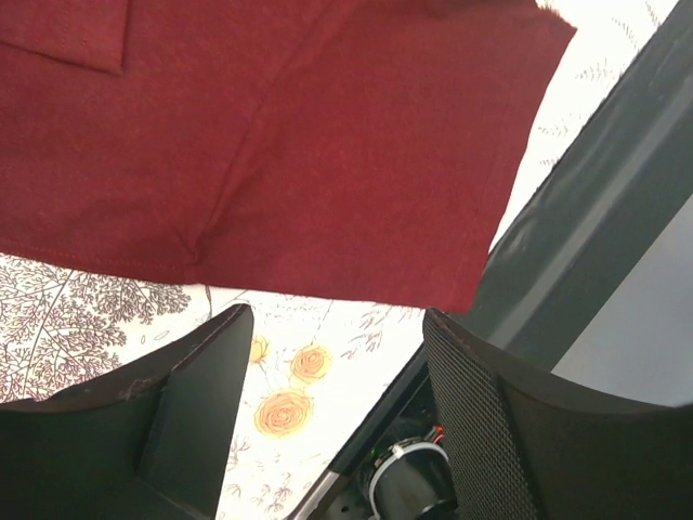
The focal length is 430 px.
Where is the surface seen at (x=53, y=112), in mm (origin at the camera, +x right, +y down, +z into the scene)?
(-123, -66, 182)

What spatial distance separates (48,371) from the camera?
221 millimetres

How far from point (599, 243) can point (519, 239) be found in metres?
0.073

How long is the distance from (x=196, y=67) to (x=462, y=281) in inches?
7.81

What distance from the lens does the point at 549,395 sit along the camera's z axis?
0.238ft

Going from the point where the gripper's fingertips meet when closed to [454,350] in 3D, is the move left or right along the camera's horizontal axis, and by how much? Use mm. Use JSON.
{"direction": "right", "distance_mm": 31}

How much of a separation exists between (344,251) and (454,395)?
0.483ft

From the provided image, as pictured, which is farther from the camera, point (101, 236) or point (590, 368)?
point (590, 368)

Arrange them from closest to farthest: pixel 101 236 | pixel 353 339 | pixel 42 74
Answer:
pixel 42 74, pixel 101 236, pixel 353 339

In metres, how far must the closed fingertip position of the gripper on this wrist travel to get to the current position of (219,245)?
0.101

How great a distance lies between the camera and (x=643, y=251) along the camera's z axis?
0.326m

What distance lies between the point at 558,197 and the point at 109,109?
26.7cm

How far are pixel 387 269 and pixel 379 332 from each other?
0.144ft

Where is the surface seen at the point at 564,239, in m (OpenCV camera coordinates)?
(0.159, -0.017, 0.297)

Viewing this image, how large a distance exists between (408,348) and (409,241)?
0.078m

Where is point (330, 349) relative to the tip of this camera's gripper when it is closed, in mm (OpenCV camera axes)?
(-3, 36, 121)

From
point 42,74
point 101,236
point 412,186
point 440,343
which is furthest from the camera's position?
point 412,186

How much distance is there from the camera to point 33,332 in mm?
212

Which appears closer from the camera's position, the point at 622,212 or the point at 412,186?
the point at 412,186

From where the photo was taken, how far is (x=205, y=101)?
0.651ft

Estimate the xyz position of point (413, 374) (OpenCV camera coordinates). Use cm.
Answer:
(5.3, 7.8, 29.9)

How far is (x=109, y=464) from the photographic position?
2.39 inches

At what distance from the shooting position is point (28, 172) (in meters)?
0.187

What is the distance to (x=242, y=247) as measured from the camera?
0.749 ft

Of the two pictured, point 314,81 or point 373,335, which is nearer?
point 314,81

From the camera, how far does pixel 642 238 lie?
1.050 feet

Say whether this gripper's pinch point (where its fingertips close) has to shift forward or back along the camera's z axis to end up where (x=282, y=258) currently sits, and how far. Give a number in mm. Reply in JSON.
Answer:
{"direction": "forward", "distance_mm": 88}
